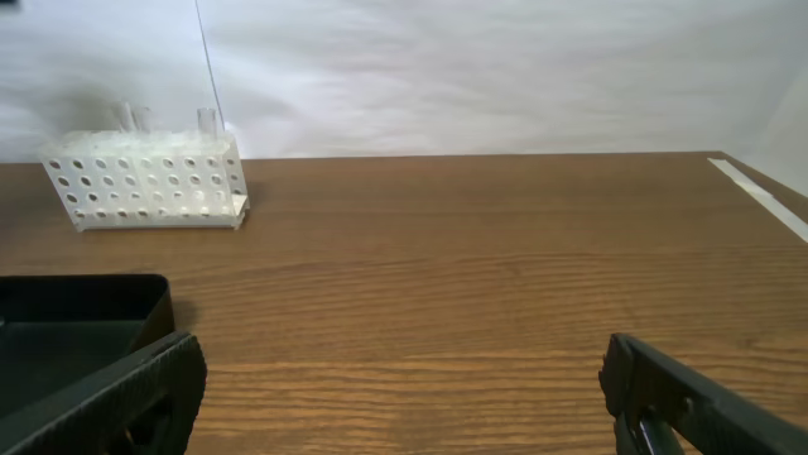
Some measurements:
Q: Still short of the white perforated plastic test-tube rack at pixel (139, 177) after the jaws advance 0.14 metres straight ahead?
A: yes
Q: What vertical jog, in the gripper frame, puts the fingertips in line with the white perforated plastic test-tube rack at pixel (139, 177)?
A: Move 7.9 centimetres down.
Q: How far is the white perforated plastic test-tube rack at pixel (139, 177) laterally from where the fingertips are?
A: That's 28.0 centimetres to the left.
